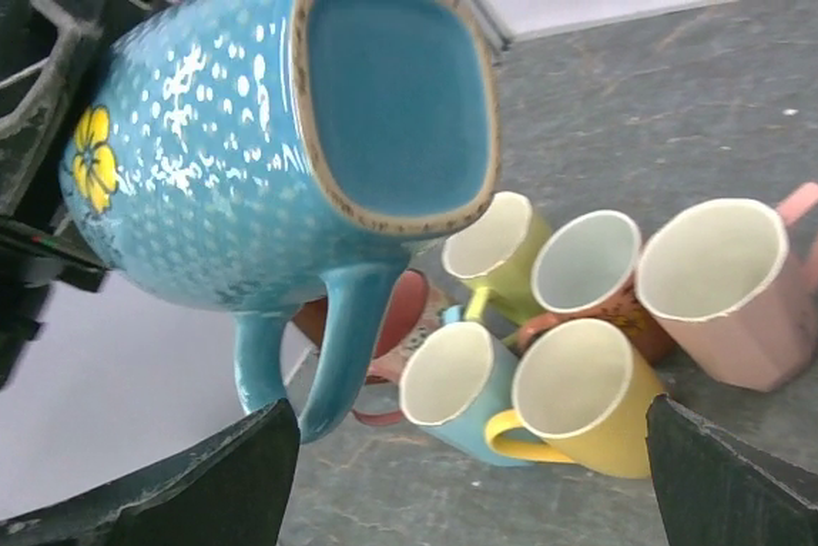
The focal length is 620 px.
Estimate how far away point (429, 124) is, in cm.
12.2
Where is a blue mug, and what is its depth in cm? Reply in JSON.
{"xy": [281, 156], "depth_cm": 11.2}
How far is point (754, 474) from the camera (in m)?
0.095
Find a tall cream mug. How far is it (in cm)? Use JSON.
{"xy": [726, 284], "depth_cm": 37.7}
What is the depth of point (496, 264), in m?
0.454
